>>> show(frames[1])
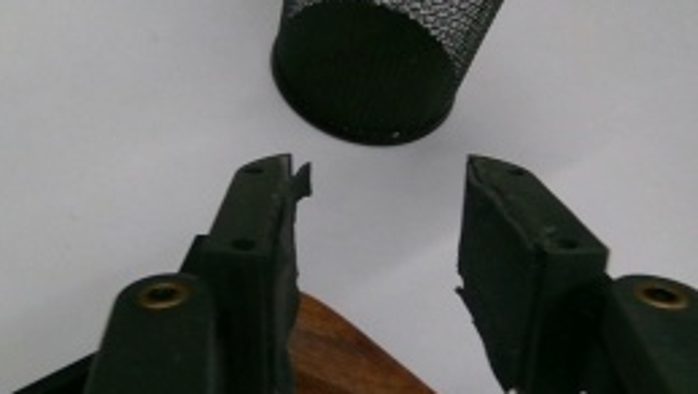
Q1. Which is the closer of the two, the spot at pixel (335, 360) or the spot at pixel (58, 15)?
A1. the spot at pixel (335, 360)

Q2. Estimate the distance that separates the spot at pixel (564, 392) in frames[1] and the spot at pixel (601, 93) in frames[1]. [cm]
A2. 24.0 centimeters

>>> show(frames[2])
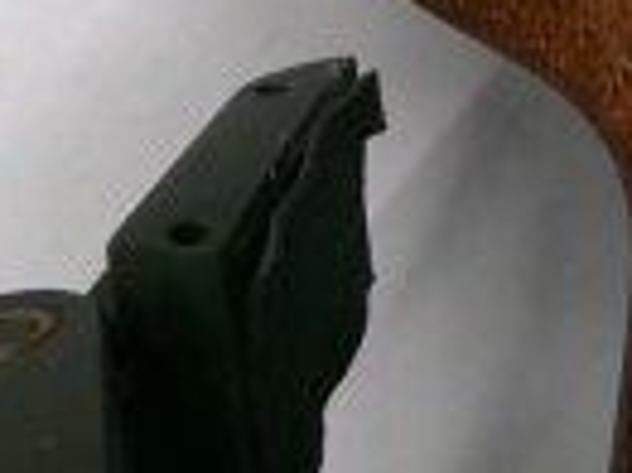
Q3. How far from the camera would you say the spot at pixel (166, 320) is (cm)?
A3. 7.5 centimeters

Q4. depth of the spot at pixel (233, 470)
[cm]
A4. 7.8 centimeters

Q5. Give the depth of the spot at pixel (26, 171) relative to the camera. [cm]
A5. 13.1 centimeters

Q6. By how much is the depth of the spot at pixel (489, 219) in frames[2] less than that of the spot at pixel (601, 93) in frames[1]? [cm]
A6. 17.4 centimeters

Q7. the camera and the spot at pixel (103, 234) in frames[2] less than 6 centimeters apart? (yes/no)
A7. no

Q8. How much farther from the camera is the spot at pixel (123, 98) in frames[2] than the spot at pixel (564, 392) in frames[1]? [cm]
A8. 4.2 centimeters

